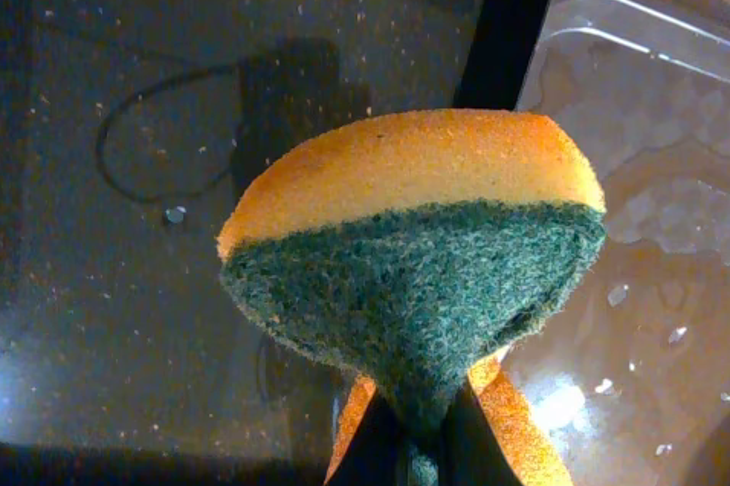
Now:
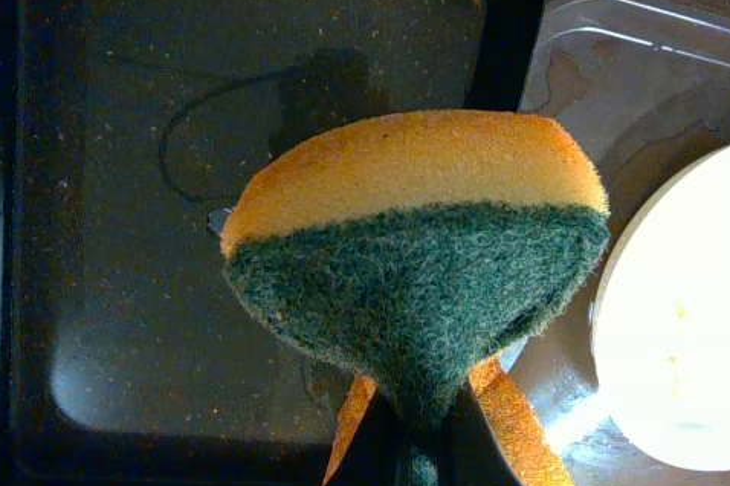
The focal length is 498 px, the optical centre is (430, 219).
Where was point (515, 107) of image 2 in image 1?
[512, 105]
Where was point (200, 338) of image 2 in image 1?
[144, 344]
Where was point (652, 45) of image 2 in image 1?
[649, 52]
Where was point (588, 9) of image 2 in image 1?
[588, 9]
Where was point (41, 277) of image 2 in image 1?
out of view
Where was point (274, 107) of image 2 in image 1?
[241, 90]
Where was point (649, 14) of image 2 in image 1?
[650, 19]
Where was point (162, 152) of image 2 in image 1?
[108, 132]
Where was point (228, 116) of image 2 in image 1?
[188, 96]
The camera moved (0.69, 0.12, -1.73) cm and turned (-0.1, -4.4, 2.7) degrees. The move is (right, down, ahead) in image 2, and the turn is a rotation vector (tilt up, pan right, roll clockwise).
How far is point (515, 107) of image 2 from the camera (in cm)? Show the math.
Same point in image 1: (512, 105)
Lens distortion: small
With the camera's turn undone = (512, 105) rotated by (0.1, 4.4, -2.7) degrees = (546, 98)
Parallax in x = 546 - 515 = 31 px
Pixels from centre = 546 - 430 = 116 px
Depth = (focal length * move right - pixels from centre * move ahead) / parallax = (498 * 0.69 - 116 * (-1.73)) / 31 = (343.62 - (-200.68)) / 31 = 544.3 / 31 = 17.6 cm
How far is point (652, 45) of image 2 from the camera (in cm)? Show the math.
Same point in image 1: (649, 52)
Lens distortion: small
With the camera's turn undone = (649, 52) rotated by (0.1, 4.4, -2.7) degrees = (688, 33)
Parallax in x = 688 - 652 = 36 px
Pixels from centre = 688 - 430 = 258 px
Depth = (focal length * move right - pixels from centre * move ahead) / parallax = (498 * 0.69 - 258 * (-1.73)) / 36 = (343.62 - (-446.34)) / 36 = 789.96 / 36 = 21.9 cm
